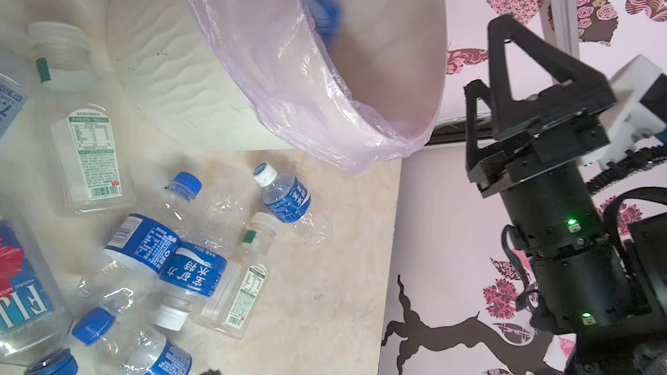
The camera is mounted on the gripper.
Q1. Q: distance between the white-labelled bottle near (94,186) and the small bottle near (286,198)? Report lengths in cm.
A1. 23.1

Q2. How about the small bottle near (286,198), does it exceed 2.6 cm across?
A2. Yep

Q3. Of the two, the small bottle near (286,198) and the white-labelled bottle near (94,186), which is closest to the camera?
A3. white-labelled bottle

